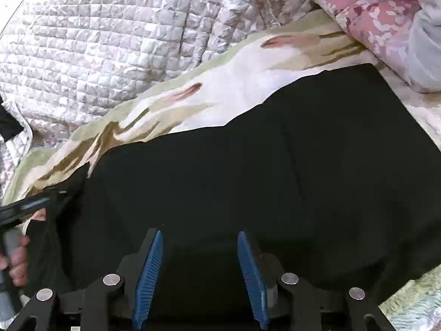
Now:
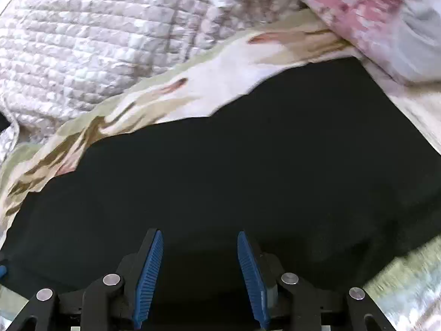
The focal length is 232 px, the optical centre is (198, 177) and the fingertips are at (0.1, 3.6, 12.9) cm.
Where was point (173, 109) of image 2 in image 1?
[188, 116]
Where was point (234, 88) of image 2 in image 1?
[249, 95]
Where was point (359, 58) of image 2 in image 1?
[375, 64]
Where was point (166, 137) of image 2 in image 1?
[183, 148]
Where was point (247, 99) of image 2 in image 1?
[263, 107]
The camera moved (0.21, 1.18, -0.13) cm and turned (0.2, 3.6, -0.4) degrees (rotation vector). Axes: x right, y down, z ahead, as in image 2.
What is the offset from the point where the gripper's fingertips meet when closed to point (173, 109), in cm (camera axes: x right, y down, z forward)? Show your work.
In image 1: (188, 116)
Lens distortion: small
Corrected for the turn = (188, 116) rotated by (-0.2, -3.6, 0.4) degrees = (174, 116)
Disparity in y = 116 - 109 = 7 px, too small to triangulate
Depth ≈ 30.4 cm
Right of the camera ≈ -3.3 cm
Down from the camera ≈ -9.2 cm
Offset = (right, down, depth) - fingertips = (-3.3, -9.2, 30.4) - (0.1, 3.6, 12.9) = (-3.4, -12.8, 17.5) cm
If I closed now, would that point be between the fingertips? no
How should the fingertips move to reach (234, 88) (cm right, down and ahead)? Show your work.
In image 1: (249, 95)
Lens distortion: small
Corrected for the turn = (249, 95) rotated by (-0.2, -3.6, 0.4) degrees = (234, 97)
Disparity in y = 97 - 88 = 9 px, too small to triangulate
Depth ≈ 26.7 cm
Right of the camera ≈ 4.4 cm
Down from the camera ≈ -10.9 cm
Offset = (right, down, depth) - fingertips = (4.4, -10.9, 26.7) - (0.1, 3.6, 12.9) = (4.3, -14.5, 13.8) cm
If I closed now, would that point be between the fingertips? no
